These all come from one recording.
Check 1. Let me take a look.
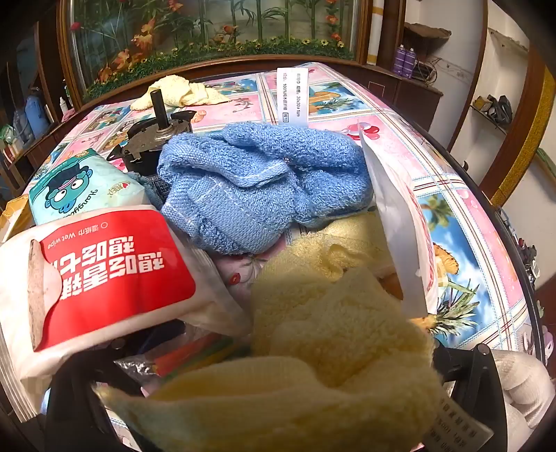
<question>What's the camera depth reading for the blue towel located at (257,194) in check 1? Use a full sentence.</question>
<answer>Relative to the camera, the blue towel located at (257,194) in check 1 sits at a depth of 102 mm.</answer>
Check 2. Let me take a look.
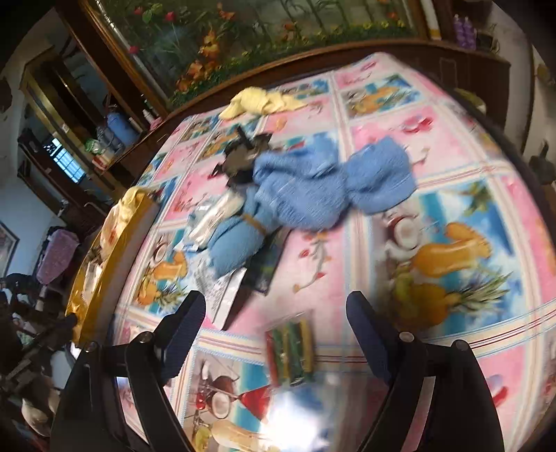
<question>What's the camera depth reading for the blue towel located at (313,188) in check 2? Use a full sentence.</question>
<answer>Measured from the camera, the blue towel located at (313,188) in check 2 is 153 mm away.</answer>
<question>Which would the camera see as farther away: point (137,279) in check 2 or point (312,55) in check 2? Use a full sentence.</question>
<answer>Comparing how far point (137,279) in check 2 and point (312,55) in check 2 are from the camera, the farther is point (312,55) in check 2.</answer>
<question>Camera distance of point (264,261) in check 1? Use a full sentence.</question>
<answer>The range from the camera to point (264,261) in check 1 is 131 mm.</answer>
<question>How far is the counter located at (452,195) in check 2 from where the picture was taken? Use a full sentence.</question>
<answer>The estimated depth of the counter located at (452,195) in check 2 from the camera is 139 mm.</answer>
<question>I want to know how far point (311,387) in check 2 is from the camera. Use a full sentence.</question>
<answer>Point (311,387) in check 2 appears at a camera distance of 119 mm.</answer>
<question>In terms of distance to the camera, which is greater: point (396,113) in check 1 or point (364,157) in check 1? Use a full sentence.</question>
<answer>Between point (396,113) in check 1 and point (364,157) in check 1, the greater distance from the camera belongs to point (396,113) in check 1.</answer>
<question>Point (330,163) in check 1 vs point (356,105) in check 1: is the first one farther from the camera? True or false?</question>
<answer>False.</answer>
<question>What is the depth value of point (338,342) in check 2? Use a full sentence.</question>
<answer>Point (338,342) in check 2 appears at a camera distance of 131 mm.</answer>
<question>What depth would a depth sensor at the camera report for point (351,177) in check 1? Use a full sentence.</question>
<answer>Relative to the camera, point (351,177) in check 1 sits at a depth of 96 mm.</answer>
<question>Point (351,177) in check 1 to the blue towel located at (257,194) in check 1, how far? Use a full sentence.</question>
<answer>Taking depth into account, point (351,177) in check 1 and the blue towel located at (257,194) in check 1 are 47 mm apart.</answer>
